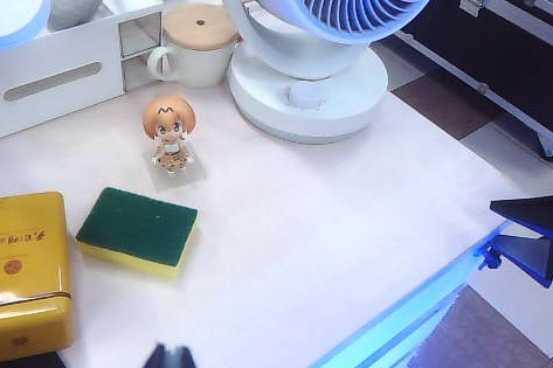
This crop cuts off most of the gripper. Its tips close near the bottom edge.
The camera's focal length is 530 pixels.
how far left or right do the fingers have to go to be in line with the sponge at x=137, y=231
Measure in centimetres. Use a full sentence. The TCP must translate sideways to align with the sponge at x=137, y=231, by 7.9 cm to the left.
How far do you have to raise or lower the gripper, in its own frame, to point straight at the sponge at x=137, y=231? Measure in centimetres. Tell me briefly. It's 25.0 cm down.
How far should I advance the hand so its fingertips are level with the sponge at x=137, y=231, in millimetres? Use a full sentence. The along-axis distance from the fingertips to the sponge at x=137, y=231 works out to 348 mm.
